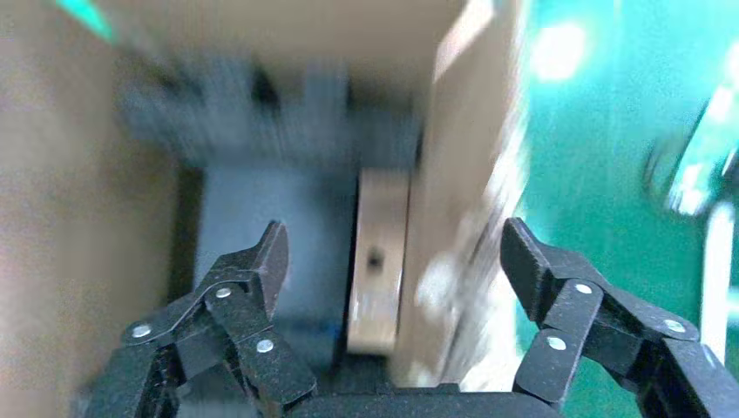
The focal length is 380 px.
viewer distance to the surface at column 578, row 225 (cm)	40.3
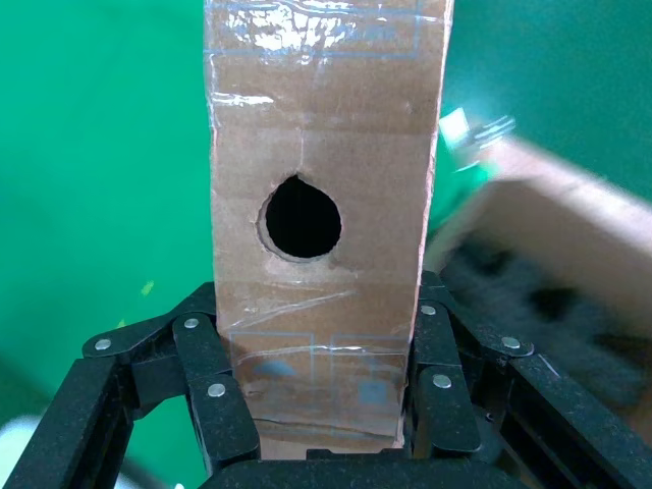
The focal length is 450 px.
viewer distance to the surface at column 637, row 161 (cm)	51.7
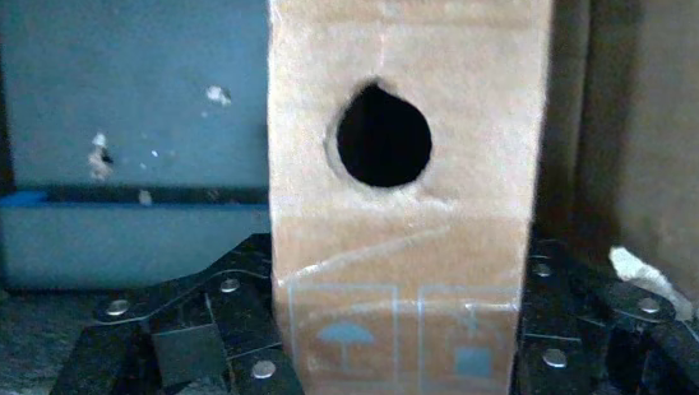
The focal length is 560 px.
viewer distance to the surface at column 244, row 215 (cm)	24.7
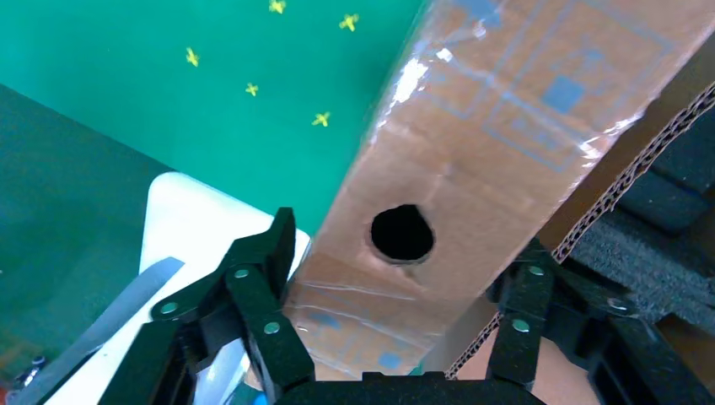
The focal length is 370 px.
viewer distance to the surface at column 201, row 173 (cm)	43.8
